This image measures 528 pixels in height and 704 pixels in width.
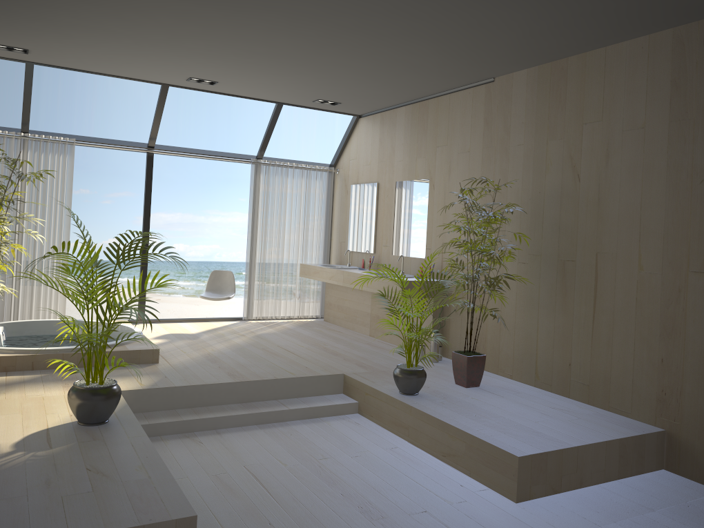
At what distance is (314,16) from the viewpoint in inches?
169

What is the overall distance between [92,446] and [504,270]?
3666 millimetres

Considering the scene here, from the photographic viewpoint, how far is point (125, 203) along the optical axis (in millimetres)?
16857

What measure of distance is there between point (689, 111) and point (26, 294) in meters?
6.49

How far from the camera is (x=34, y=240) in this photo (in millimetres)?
6655

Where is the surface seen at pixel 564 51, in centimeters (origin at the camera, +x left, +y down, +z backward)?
(-170, -170, -478)

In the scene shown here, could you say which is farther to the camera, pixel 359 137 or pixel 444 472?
pixel 359 137

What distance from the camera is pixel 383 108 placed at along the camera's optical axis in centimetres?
733

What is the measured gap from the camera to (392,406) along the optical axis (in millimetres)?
4666

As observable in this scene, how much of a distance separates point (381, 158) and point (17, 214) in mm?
4119

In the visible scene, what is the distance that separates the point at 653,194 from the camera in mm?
4274

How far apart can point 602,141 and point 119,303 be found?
12.1 ft

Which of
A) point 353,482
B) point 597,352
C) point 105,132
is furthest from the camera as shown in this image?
point 105,132

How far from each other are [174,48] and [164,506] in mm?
3985

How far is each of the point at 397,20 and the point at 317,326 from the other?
14.7 feet

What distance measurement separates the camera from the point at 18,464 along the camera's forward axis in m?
3.05

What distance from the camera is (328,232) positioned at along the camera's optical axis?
840cm

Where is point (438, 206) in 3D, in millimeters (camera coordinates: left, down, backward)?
(-913, -612, -6415)

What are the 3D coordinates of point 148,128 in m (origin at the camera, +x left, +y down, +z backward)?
(5.73, -3.82, -16.95)

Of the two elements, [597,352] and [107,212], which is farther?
[107,212]

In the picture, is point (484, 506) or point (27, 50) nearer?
point (484, 506)

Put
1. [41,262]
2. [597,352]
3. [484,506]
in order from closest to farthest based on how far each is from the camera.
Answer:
[484,506] < [597,352] < [41,262]

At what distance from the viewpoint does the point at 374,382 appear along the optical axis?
510 centimetres
